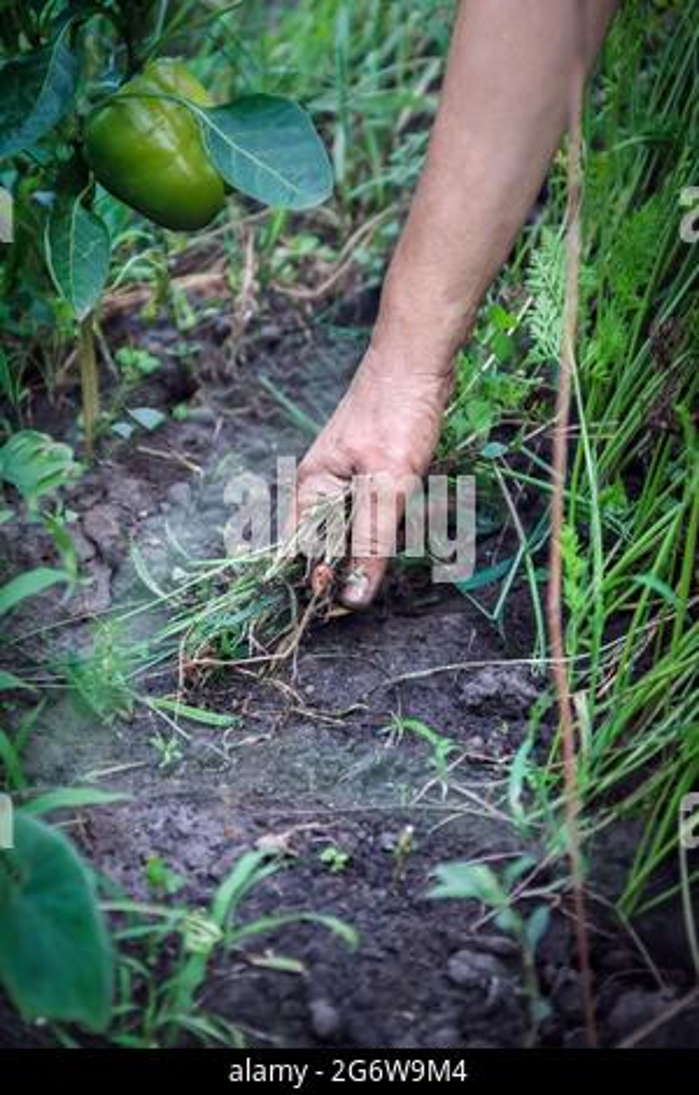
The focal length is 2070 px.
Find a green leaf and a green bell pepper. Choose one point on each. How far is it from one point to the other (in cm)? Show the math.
Green leaf: pixel (269, 150), depth ≈ 121.7 cm
Green bell pepper: pixel (157, 150), depth ≈ 120.6 cm
Offset in the image plane ≈ 6.5 cm
Depth offset = 121.7 − 120.6 = 1.1 cm
Total distance = √(offset in the image plane² + depth offset²) = √(6.5² + 1.1²) = 6.6 cm
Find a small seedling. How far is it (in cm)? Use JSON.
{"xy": [504, 916], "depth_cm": 103.4}
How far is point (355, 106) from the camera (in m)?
1.60
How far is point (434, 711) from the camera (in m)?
1.20
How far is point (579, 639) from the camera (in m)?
1.18
